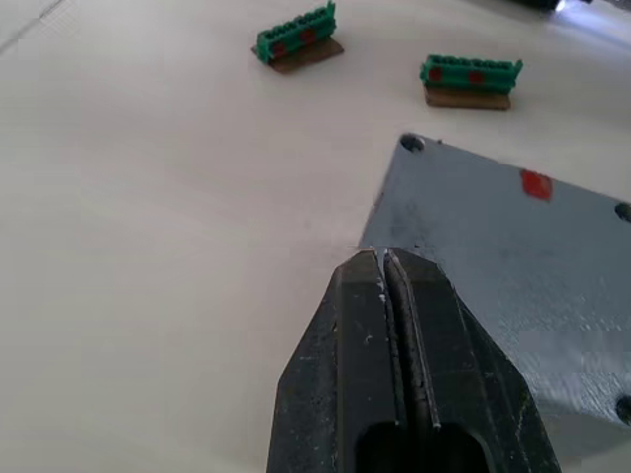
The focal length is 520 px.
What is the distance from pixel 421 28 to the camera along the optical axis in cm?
26.6

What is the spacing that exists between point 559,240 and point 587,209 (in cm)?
1.6

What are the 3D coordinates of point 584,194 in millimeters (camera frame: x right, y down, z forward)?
(78, -12, 145)

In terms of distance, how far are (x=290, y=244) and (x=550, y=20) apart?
0.22m

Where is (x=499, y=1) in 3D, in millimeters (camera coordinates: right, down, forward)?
(106, -136, 286)

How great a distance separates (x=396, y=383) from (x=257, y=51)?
0.21 metres

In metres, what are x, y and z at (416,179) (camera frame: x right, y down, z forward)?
(0.028, -0.016, 0.143)

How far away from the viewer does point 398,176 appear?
14.3cm

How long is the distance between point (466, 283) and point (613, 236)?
48 mm

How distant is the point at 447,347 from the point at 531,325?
0.224 feet

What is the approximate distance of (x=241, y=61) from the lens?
0.787 feet

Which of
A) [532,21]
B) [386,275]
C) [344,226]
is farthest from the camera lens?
[532,21]

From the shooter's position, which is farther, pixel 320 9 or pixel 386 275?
pixel 320 9

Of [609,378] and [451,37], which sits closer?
[609,378]

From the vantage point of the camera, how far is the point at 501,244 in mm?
133

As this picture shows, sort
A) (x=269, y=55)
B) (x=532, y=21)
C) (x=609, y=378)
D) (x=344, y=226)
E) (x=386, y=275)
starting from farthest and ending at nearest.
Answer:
(x=532, y=21), (x=269, y=55), (x=344, y=226), (x=609, y=378), (x=386, y=275)

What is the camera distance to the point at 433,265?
8.4cm

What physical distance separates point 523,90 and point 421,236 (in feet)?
0.51

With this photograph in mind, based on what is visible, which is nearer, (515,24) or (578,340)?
(578,340)

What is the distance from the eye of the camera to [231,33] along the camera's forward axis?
25.1cm

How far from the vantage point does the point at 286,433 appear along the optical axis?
0.196ft

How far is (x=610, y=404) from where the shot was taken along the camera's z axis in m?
0.11

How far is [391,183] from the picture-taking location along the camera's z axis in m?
0.14
